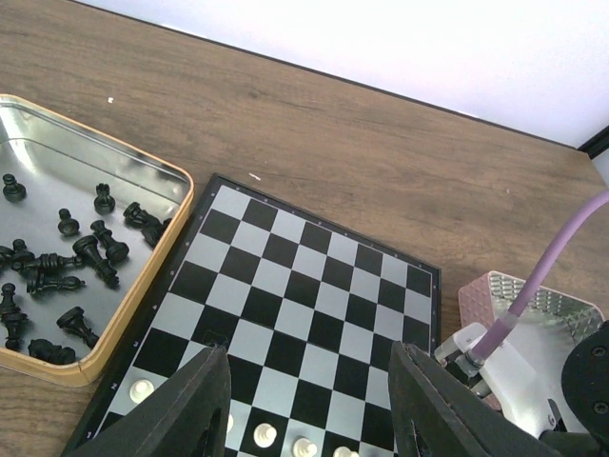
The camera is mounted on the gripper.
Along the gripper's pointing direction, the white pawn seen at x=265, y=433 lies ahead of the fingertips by 4.5 inches.
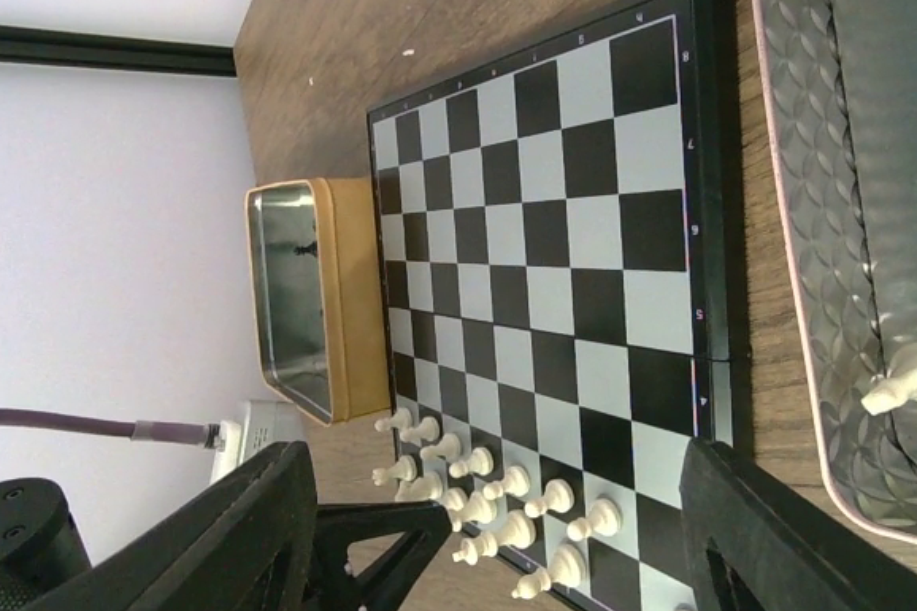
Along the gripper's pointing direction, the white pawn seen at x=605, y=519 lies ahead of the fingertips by 4.9 inches.
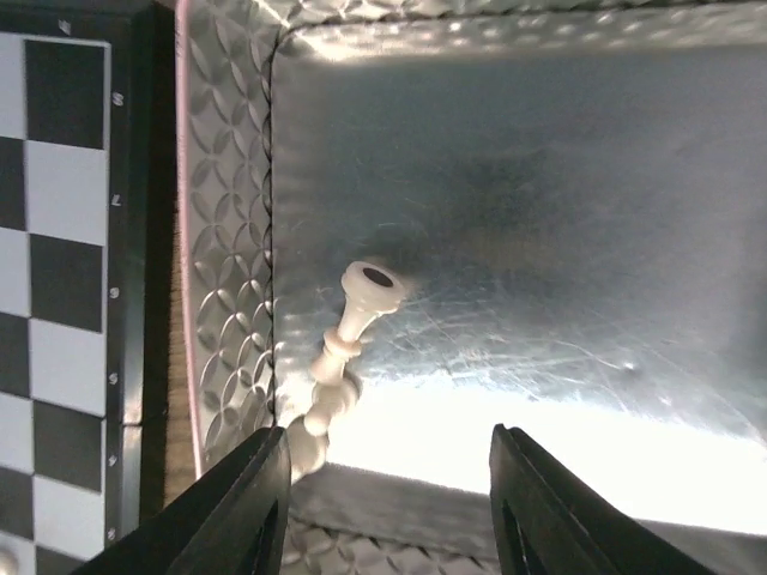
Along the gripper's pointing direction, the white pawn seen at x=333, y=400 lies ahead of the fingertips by 1.9 inches.
